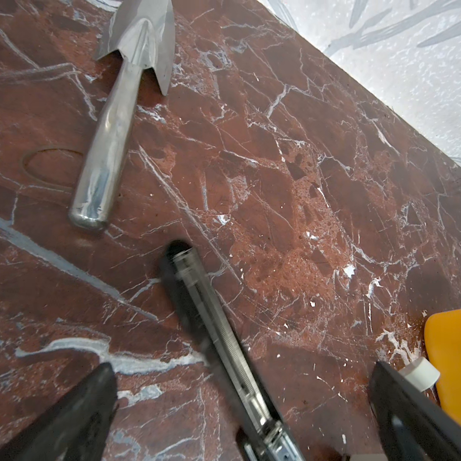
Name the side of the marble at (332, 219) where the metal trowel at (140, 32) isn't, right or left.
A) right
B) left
A
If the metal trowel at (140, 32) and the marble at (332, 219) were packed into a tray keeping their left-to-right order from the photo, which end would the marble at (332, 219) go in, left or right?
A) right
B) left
A
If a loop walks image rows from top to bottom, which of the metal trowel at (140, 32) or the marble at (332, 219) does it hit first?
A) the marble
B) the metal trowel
B
